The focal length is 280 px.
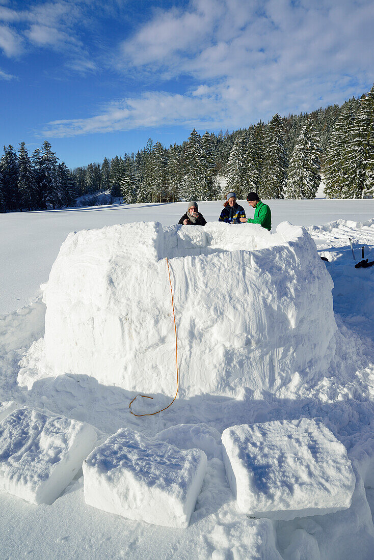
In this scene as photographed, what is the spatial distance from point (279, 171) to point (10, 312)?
101ft

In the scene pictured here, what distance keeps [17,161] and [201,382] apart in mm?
40588

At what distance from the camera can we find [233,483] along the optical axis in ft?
6.47

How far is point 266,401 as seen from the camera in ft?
10.3

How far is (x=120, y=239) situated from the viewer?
3.46m

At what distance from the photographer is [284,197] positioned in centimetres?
3444

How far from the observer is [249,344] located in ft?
10.0

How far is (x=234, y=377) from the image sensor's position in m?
3.11

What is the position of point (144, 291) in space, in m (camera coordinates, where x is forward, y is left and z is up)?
(3.14, 0.47, -0.13)

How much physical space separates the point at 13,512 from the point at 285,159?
113ft

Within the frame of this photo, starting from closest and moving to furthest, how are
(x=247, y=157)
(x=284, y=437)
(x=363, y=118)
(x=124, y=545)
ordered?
(x=124, y=545) → (x=284, y=437) → (x=363, y=118) → (x=247, y=157)

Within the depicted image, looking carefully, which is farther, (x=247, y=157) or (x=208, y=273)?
(x=247, y=157)

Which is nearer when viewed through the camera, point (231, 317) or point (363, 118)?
point (231, 317)

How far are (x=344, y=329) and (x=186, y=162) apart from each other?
1266 inches

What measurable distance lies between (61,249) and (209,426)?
319 cm

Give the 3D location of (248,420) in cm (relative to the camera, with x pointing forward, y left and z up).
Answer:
(302, -66, -150)

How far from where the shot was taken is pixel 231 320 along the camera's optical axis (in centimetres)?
302

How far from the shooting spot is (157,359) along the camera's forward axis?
10.2 feet

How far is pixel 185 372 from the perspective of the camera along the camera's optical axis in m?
3.10

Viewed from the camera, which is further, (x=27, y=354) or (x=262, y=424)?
(x=27, y=354)

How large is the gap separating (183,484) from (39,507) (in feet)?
3.21

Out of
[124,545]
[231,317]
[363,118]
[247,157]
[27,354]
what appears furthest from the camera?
[247,157]

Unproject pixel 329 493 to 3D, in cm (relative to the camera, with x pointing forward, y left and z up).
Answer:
(185, -93, -139)
